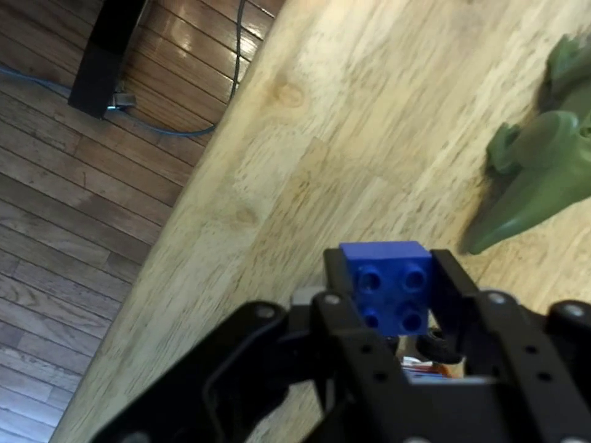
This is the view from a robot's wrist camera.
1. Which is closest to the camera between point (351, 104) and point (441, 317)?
point (441, 317)
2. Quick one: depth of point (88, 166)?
43.2 inches
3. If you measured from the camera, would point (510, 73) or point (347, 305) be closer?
point (347, 305)
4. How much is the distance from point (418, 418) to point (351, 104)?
7.5 inches
